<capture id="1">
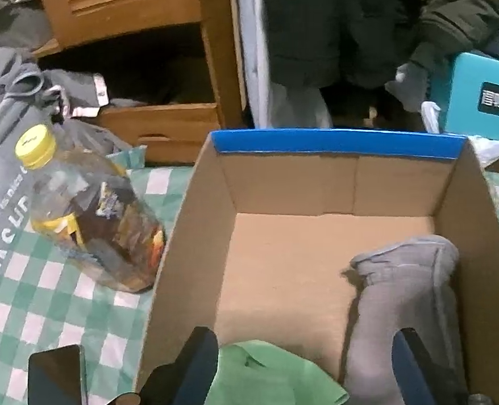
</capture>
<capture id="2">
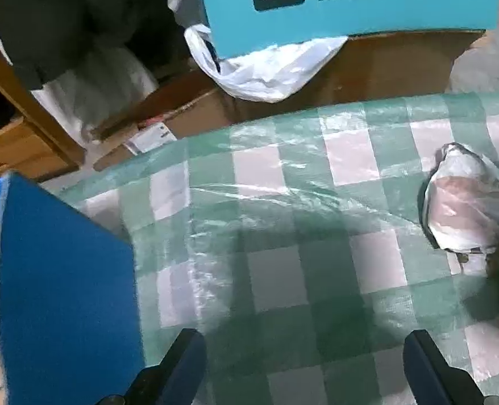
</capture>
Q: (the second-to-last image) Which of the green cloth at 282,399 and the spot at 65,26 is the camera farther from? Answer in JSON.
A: {"estimate": "spot at 65,26"}
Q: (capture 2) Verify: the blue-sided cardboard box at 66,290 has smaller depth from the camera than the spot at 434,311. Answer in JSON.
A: {"estimate": true}
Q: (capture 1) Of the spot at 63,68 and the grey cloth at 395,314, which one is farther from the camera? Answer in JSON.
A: {"estimate": "spot at 63,68"}
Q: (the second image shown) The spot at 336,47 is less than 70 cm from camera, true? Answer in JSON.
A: {"estimate": true}
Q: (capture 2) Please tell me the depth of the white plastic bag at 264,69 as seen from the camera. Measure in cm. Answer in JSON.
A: {"estimate_cm": 35.2}
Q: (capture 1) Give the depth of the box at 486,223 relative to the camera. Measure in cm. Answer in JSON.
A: {"estimate_cm": 21.0}
